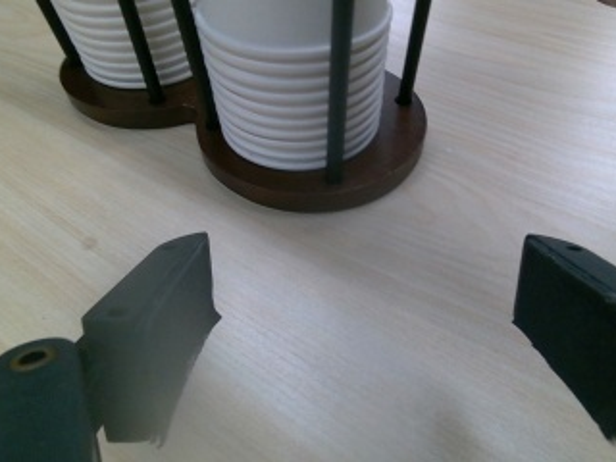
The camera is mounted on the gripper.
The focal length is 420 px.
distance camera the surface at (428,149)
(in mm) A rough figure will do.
196

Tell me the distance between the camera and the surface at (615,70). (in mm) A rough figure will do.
235

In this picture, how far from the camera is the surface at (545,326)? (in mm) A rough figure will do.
83

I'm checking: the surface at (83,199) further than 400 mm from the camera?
No

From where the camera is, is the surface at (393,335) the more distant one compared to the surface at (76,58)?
No

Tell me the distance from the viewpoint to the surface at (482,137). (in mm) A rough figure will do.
200

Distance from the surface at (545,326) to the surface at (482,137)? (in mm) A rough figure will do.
138

